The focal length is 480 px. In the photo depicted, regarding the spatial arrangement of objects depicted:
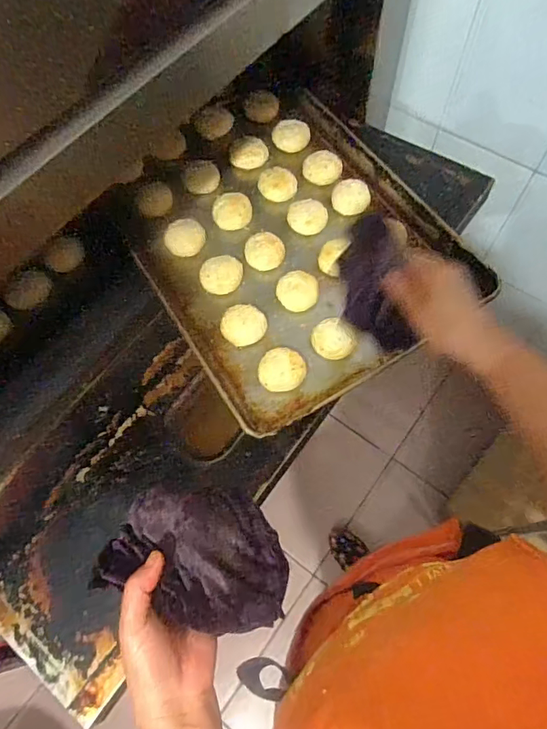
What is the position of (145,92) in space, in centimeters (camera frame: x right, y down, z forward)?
(-20.9, -44.4, 77.8)

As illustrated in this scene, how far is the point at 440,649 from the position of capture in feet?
0.749

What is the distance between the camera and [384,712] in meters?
0.213

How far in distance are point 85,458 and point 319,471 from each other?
976 millimetres

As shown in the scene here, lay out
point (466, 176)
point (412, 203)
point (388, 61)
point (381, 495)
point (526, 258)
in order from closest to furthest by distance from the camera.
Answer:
1. point (412, 203)
2. point (466, 176)
3. point (388, 61)
4. point (526, 258)
5. point (381, 495)

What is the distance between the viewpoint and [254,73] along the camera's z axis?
2.636ft

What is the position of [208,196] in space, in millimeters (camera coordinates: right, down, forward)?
(-110, -281, 798)

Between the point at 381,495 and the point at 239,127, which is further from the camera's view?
the point at 381,495

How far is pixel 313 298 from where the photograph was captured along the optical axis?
0.671 meters

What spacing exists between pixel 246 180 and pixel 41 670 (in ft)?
2.425

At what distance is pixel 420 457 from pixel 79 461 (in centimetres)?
107.2

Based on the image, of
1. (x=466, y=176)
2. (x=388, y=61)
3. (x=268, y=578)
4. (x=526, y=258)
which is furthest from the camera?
(x=526, y=258)

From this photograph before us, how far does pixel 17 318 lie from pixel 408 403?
1.085m

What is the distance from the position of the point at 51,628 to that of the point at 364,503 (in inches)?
42.55

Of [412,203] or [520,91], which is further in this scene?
[520,91]

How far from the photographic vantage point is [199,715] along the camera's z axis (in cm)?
35.1

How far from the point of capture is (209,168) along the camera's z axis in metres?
0.809

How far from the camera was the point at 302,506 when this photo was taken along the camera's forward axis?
1.472 metres

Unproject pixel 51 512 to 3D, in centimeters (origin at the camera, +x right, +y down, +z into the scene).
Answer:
(-27.4, 18.2, 58.7)

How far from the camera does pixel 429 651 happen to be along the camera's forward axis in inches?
9.08

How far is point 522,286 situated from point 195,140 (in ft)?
2.757

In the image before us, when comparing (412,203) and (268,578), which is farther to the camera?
(412,203)

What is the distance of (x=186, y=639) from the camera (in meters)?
0.377
